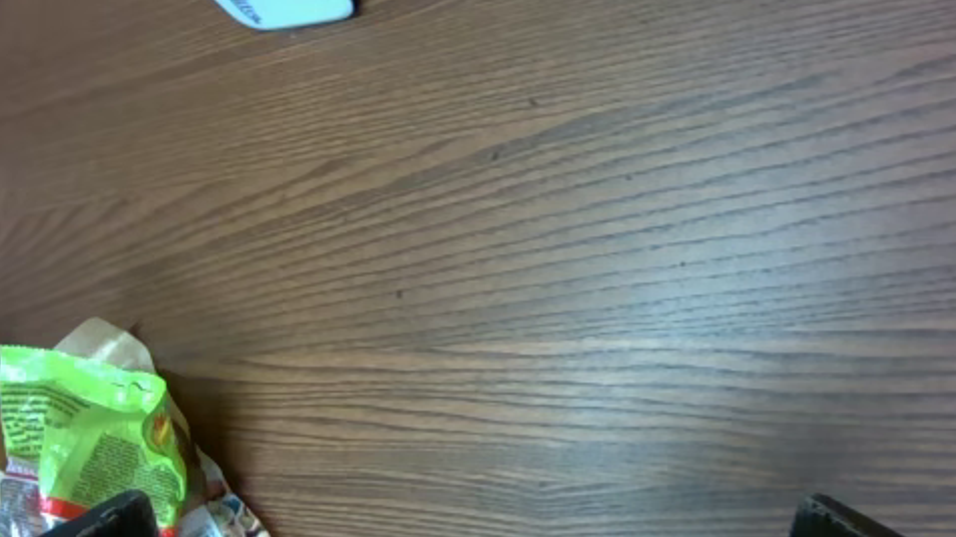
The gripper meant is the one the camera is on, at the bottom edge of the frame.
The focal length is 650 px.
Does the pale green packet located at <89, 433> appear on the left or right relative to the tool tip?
left
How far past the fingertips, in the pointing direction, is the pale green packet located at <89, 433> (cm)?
21.6
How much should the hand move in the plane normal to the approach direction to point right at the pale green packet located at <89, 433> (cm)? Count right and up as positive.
[-21.0, -14.8]
